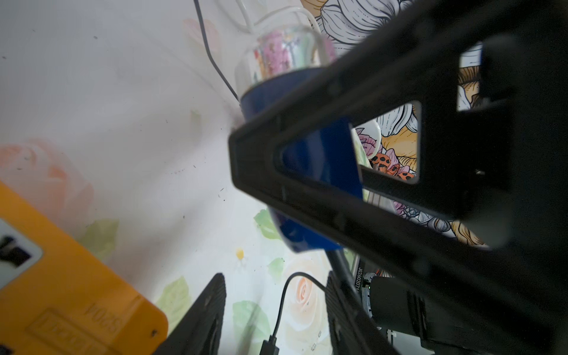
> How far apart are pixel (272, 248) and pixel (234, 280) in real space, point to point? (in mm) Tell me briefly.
I'd say 48 mm.
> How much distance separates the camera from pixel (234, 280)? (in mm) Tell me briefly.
I'd say 161 mm.
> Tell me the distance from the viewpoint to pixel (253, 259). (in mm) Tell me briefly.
Close to 178 mm.
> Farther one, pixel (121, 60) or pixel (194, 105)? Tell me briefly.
I think pixel (194, 105).
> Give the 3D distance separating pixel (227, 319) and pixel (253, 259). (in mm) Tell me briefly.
Somewhere around 45 mm.
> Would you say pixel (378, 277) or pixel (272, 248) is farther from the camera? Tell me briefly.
Pixel (378, 277), I'd say.
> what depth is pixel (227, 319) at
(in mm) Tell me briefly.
Its depth is about 150 mm.
